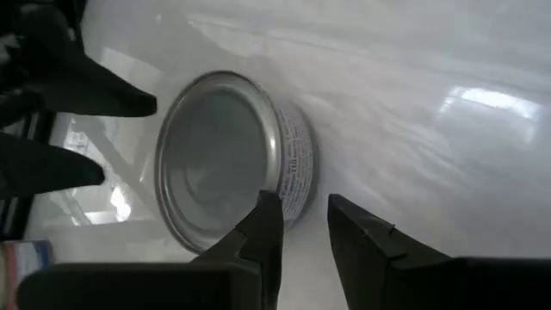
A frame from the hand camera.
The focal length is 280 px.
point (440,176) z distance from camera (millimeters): 105
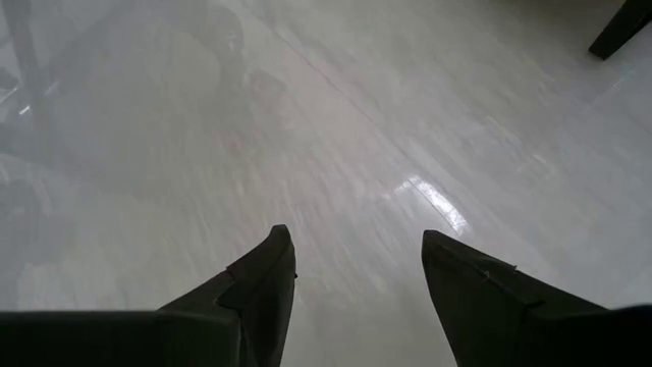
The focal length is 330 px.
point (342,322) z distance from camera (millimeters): 178
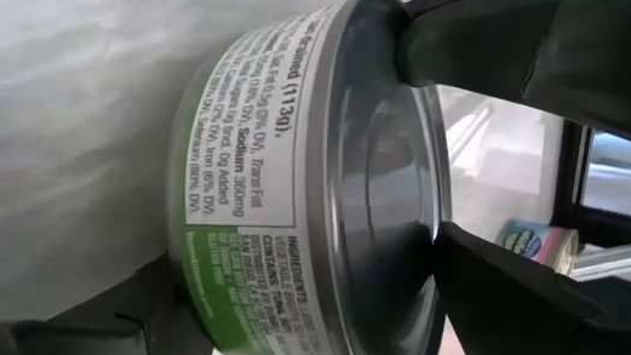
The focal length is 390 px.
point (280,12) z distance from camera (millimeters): 107
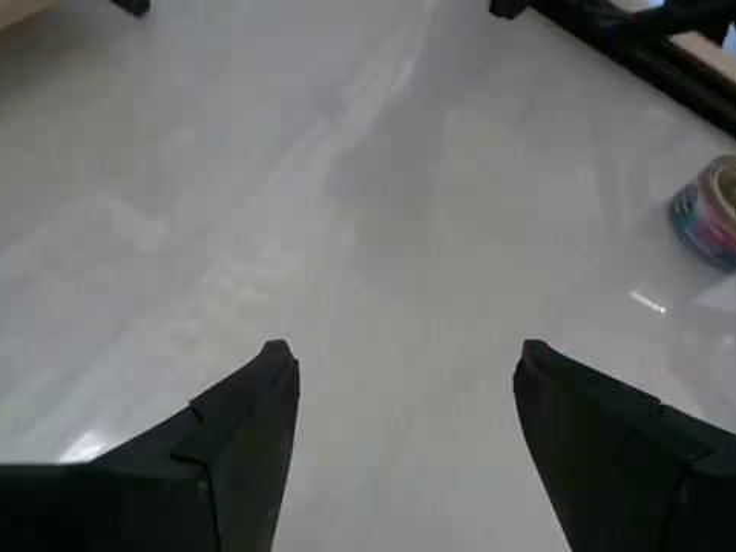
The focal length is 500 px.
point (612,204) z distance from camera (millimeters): 401
